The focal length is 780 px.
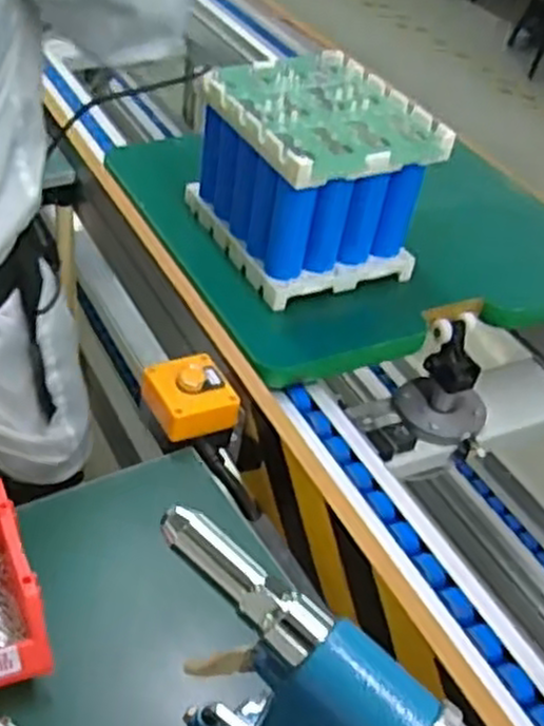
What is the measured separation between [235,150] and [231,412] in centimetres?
30.7

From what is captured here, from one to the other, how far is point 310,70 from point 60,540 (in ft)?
2.056

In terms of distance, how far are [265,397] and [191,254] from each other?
333 mm

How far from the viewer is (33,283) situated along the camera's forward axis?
798 mm

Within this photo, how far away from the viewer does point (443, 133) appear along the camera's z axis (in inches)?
35.74

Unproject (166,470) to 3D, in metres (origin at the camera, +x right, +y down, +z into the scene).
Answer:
(-0.105, 0.106, 0.751)

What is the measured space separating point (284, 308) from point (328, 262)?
77mm

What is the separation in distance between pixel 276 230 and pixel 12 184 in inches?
11.21

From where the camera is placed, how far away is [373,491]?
75.6 centimetres

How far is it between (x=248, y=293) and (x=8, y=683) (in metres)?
0.549

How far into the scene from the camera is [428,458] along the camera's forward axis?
96.8 cm

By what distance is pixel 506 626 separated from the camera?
1.240 metres

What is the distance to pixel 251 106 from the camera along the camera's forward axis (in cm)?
91.7

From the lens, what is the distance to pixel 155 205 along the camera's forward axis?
1105 mm

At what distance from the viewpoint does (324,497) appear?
711 mm

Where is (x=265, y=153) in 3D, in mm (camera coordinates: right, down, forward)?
(-15, -200, 848)

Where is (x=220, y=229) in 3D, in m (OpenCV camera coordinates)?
(-0.070, -0.154, 1.007)

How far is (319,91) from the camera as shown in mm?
973
